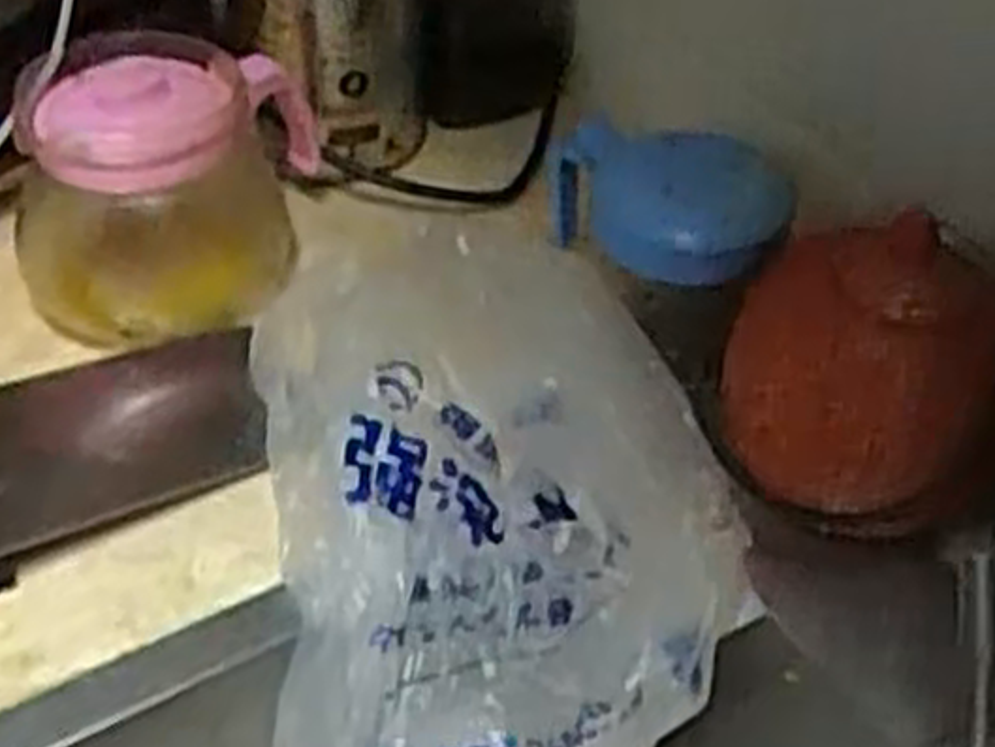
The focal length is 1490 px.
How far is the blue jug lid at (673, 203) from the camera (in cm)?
62.6
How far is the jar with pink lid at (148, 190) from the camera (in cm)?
66.2
